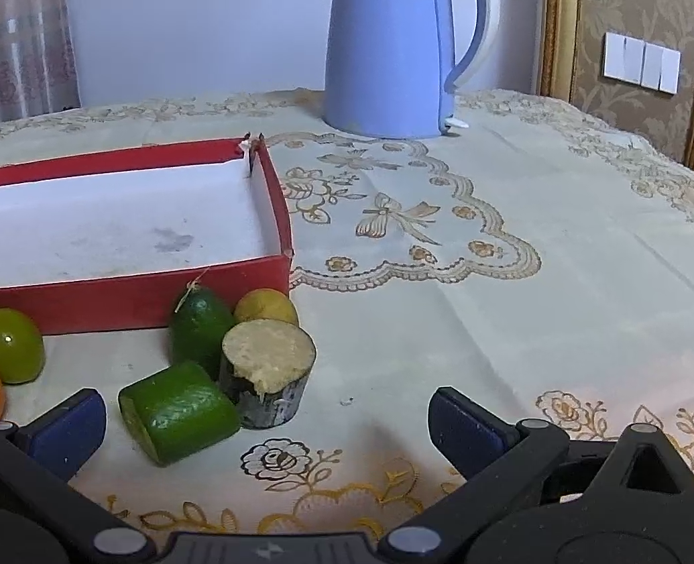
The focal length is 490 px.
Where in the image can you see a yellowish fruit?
(265, 307)

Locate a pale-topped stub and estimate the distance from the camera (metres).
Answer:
[268,374], 0.169 metres

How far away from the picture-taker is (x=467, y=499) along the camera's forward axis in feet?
0.23

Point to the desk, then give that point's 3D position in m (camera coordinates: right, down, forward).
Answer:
(540, 296), at (0.113, 0.009, 0.276)

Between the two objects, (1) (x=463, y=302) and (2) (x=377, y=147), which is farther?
(2) (x=377, y=147)

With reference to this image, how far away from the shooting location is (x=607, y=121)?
878 mm

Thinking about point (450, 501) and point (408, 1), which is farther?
point (408, 1)

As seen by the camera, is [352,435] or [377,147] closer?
[352,435]

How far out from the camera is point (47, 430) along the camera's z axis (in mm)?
91

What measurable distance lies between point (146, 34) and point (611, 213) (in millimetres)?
1175

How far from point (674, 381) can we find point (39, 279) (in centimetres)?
35.7

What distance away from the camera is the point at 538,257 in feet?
1.04

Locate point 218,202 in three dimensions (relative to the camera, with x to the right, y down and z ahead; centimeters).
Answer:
(-9.2, -5.8, 35.1)

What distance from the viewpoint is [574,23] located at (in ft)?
2.60

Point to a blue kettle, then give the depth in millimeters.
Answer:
(389, 41), 476 millimeters

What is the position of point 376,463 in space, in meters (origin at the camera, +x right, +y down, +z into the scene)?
(0.012, 0.065, 0.174)

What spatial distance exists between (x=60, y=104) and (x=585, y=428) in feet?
4.89

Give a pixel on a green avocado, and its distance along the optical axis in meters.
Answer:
(199,323), 0.195 meters

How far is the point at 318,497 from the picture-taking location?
0.16 metres

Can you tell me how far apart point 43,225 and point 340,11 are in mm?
373

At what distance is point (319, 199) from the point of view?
14.61 inches

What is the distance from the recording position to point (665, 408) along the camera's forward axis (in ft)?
0.65
